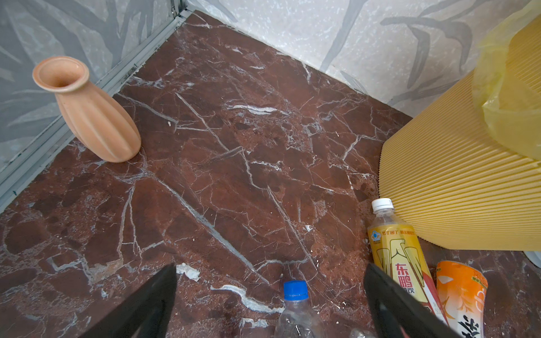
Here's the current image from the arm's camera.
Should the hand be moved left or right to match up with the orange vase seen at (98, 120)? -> left
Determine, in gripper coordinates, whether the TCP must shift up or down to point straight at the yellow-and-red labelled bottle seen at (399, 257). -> down
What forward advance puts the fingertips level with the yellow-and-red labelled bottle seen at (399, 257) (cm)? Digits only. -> 12
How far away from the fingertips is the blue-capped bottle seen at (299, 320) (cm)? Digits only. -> 17
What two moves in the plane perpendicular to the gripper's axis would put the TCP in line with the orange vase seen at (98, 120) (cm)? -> 18 left, 4 up
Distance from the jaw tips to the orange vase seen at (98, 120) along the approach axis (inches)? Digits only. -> 6
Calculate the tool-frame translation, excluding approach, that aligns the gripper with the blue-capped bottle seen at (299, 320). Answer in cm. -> 4 right, 16 down
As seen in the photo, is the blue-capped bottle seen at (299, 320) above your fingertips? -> No.
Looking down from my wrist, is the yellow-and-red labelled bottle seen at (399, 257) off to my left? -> No.
